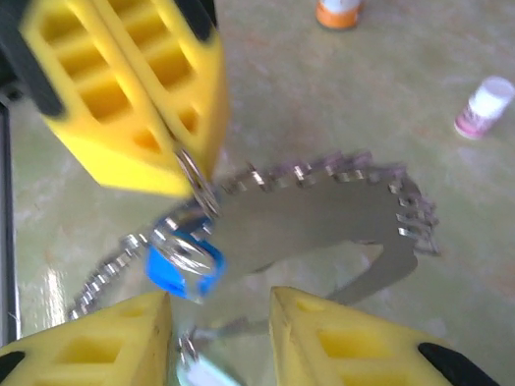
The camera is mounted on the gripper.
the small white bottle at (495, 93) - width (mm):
29
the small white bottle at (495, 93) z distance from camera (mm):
316
